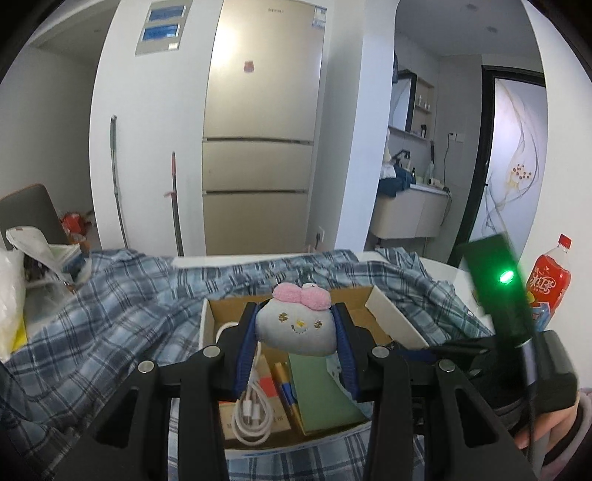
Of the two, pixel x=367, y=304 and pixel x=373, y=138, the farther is pixel x=373, y=138.
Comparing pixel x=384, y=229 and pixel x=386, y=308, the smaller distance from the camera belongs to pixel x=386, y=308.
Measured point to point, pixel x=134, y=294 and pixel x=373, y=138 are 1344 mm apart.
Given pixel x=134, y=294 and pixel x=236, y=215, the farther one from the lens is pixel x=236, y=215.
